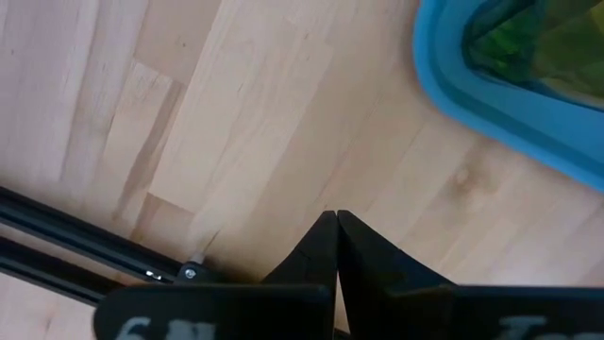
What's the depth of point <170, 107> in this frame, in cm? Depth: 25.3 cm.
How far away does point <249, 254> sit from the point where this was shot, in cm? Depth: 29.8 cm.
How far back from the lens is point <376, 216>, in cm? Approximately 28.7 cm.
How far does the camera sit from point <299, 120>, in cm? 25.8 cm.
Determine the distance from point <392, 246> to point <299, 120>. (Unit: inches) Straight line: 7.6 in.
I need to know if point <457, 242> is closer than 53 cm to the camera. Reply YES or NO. YES
